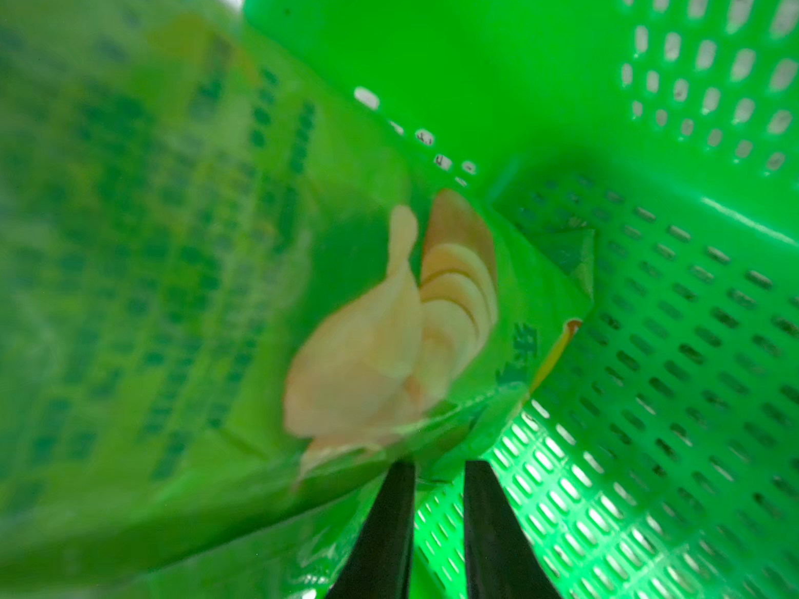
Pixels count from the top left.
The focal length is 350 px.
I need to center on the green basket at x=703, y=118. Shift left or right?
Answer: Right
How far forward until the jaws are level with the green basket at x=703, y=118? Roughly is fine. Don't use digits.
Answer: Four centimetres
